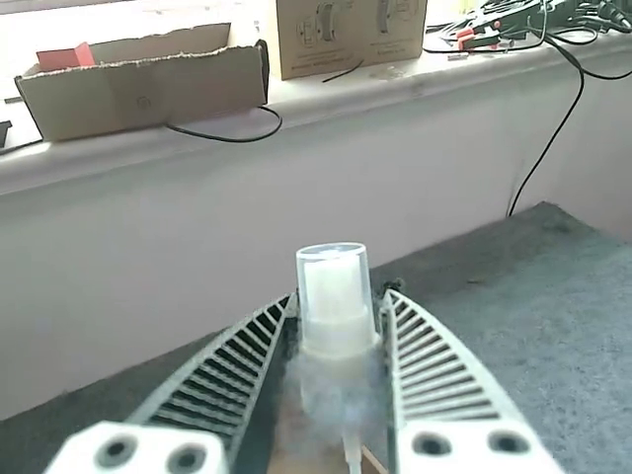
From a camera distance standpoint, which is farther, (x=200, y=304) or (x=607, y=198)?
(x=607, y=198)

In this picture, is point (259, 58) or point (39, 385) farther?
point (39, 385)

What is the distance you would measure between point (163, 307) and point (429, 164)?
370 mm

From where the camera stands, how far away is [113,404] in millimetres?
462

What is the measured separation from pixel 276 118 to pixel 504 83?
337 mm

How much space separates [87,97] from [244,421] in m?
0.325

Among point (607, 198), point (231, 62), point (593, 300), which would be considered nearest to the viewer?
point (231, 62)

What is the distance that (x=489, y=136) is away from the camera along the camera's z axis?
0.612 metres

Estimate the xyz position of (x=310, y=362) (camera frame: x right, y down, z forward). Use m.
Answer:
(-0.001, 0.035, 0.122)

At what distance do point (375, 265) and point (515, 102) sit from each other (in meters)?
0.290

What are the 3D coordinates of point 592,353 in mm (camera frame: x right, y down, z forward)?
(296, 124, 476)

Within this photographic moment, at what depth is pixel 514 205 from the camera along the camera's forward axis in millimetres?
716

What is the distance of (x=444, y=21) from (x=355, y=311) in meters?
0.641

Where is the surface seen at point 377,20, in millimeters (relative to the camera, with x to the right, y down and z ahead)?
(67, -236, 487)

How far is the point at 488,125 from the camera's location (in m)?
0.600

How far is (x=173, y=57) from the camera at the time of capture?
33.5 centimetres

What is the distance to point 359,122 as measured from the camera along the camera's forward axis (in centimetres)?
49.8

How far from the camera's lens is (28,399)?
459mm

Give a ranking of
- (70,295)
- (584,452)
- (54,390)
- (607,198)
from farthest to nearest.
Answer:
1. (607,198)
2. (54,390)
3. (70,295)
4. (584,452)

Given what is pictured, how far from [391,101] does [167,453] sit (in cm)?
46.3

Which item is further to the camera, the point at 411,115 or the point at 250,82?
the point at 411,115

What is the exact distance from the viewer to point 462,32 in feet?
1.855

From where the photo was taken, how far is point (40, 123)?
33.8 cm
